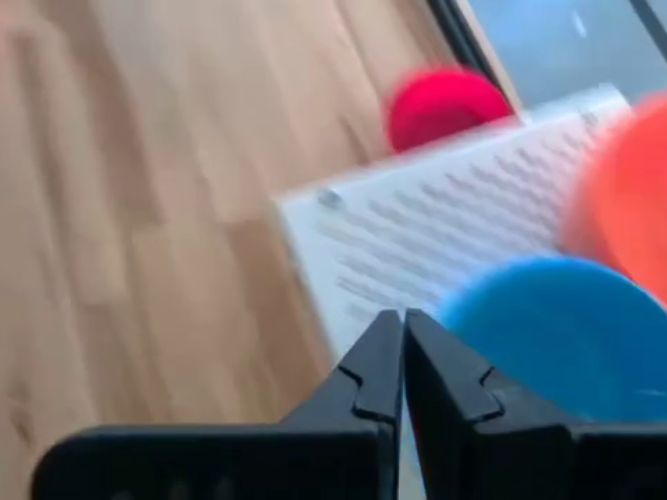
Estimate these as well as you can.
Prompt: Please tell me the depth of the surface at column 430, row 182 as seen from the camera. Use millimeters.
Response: 256 millimetres

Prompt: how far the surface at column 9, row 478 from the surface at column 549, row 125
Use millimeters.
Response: 448 millimetres

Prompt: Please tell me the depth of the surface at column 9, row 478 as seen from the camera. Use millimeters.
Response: 339 millimetres

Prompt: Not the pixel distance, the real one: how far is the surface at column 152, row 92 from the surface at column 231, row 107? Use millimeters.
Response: 74 millimetres

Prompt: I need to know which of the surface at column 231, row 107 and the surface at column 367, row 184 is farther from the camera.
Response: the surface at column 231, row 107

